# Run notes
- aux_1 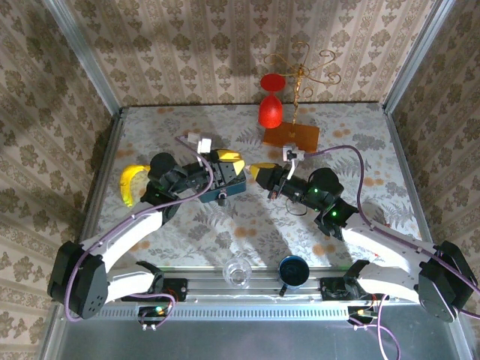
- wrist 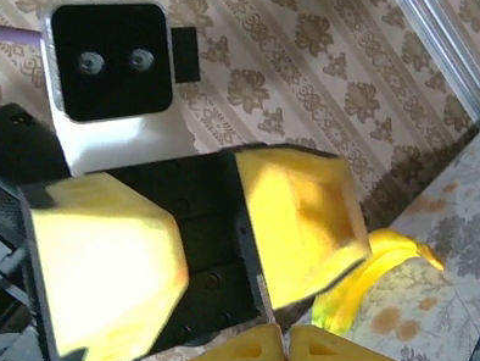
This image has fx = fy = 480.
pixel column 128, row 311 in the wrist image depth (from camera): 10.6 centimetres
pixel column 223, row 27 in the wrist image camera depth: 71.2 centimetres
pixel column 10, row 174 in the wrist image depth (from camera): 23.2 centimetres
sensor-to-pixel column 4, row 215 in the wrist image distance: 23.3 centimetres
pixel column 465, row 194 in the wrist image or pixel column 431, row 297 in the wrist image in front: Pixel column 431, row 297 in the wrist image
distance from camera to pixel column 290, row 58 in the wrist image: 74.2 centimetres
